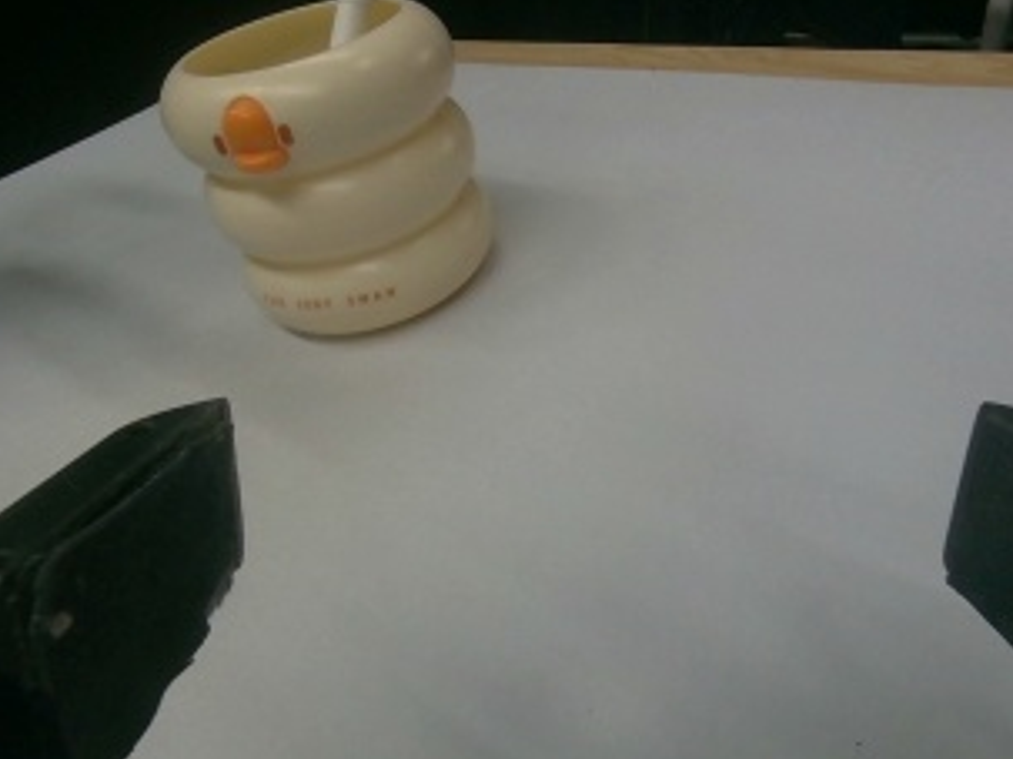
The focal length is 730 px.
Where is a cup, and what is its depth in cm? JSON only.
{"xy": [322, 132], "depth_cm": 22.0}
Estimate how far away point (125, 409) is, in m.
0.275
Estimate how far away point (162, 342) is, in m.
0.305
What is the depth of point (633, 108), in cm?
39.4
